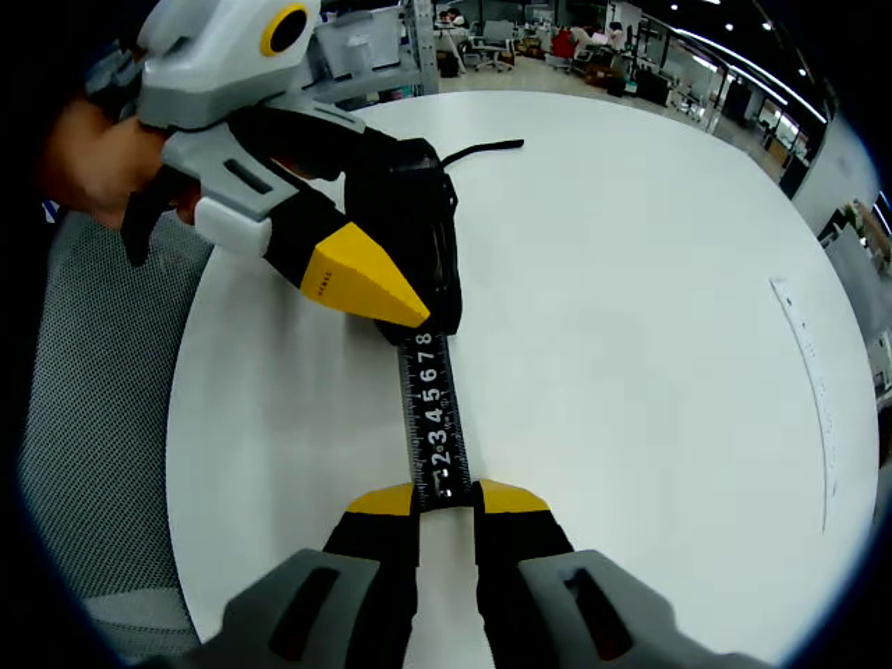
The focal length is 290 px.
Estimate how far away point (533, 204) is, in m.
0.203
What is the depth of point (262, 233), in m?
0.080
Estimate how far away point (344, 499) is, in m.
0.124
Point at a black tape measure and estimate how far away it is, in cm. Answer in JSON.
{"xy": [441, 474], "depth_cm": 11.1}
